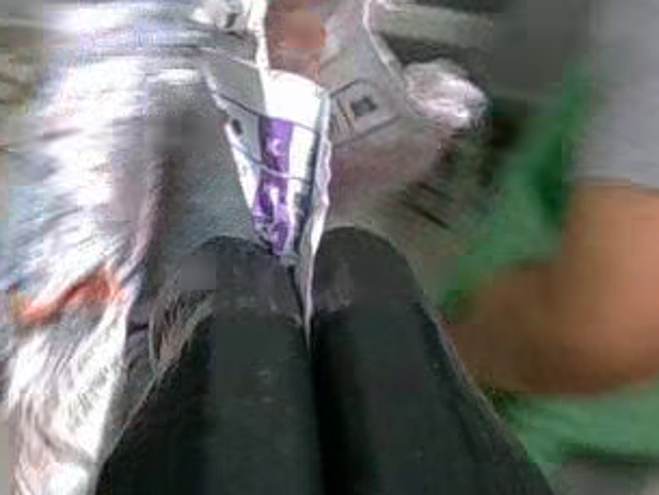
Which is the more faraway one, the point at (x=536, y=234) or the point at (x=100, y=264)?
The point at (x=536, y=234) is farther.
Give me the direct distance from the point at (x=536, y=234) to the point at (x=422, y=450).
Estimated: 0.961 metres.
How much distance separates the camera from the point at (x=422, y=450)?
I'd estimate 0.064 metres.
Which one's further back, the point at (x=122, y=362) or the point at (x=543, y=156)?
The point at (x=543, y=156) is farther.
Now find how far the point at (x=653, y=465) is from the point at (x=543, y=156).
It's about 0.398 metres.
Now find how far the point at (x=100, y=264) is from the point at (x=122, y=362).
I'd say 0.014 metres.
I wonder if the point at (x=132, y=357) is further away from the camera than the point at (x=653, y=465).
no
